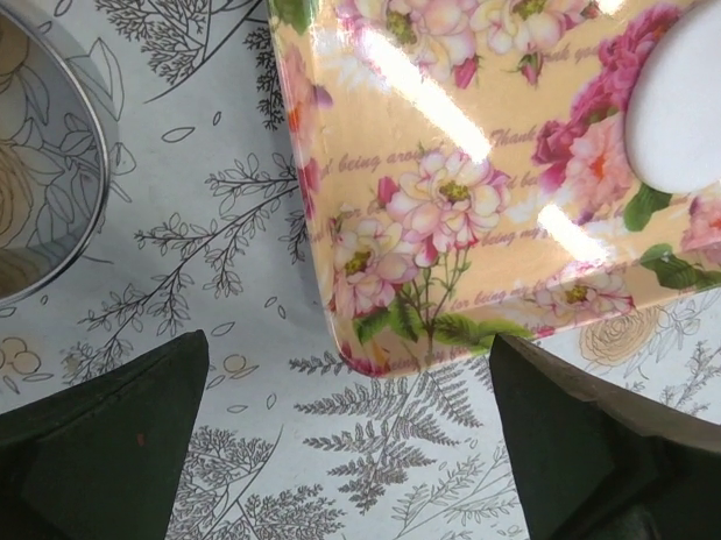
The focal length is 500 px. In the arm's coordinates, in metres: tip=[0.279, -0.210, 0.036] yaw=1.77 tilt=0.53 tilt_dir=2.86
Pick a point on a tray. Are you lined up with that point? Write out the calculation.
Tray: pixel (493, 229)
Spot straight below the gripper: (341, 333)
Gap right in the picture ≈ 0.056 m
Gap up in the picture ≈ 0.025 m
Picture right, in the arm's axes = (cos(yaw), sin(yaw)) = (cos(1.77), sin(1.77)) = (-0.198, 0.980)
Picture up, in the arm's axes = (-sin(yaw), cos(yaw)) = (-0.980, -0.198)
Move = gap right × picture right + gap up × picture up = 0.056 × (-0.198, 0.980) + 0.025 × (-0.980, -0.198) = (-0.036, 0.050) m
Target = tip + move = (0.279, -0.210) + (-0.036, 0.050) = (0.243, -0.160) m
Length of the move = √((-0.036)² + 0.050²) = 0.062 m
Lined up (within 0.02 m)? 0.062 ≥ 0.02, so no
